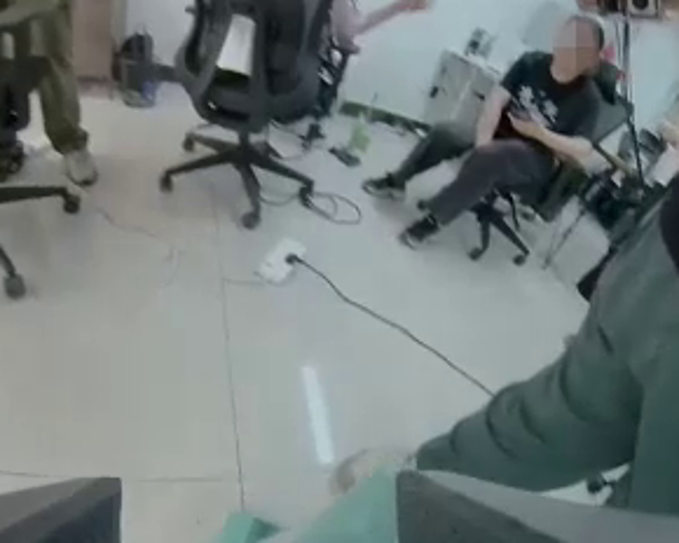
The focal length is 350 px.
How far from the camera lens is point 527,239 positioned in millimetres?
3775

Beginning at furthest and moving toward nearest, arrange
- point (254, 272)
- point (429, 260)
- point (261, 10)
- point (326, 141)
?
point (326, 141) → point (429, 260) → point (254, 272) → point (261, 10)

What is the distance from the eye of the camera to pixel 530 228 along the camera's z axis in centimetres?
395.0

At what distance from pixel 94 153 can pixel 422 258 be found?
257.8 centimetres

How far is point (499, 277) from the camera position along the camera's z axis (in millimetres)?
2938

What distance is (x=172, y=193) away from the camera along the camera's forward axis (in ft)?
7.11

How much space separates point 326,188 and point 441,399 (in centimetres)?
193.6

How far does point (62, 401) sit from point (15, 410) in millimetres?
181

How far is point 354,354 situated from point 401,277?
32.72 inches

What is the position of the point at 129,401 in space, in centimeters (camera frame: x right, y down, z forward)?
(-75.1, 47.5, 109.1)

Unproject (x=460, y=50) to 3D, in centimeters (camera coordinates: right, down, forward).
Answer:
(192.5, -334.4, 504.1)

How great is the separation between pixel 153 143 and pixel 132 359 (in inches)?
81.14

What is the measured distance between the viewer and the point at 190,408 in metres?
1.18

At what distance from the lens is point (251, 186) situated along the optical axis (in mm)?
2225

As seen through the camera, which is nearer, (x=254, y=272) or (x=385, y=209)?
(x=254, y=272)

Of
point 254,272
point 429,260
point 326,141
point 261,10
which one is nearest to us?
point 261,10

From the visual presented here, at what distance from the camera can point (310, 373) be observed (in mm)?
1528

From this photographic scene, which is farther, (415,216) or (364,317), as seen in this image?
(415,216)

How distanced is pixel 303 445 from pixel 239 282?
898mm

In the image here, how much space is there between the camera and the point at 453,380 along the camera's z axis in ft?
6.04

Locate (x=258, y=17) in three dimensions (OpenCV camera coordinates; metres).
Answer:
(-0.308, -1.130, 1.376)

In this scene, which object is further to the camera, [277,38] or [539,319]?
[539,319]

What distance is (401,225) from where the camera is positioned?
9.650 ft
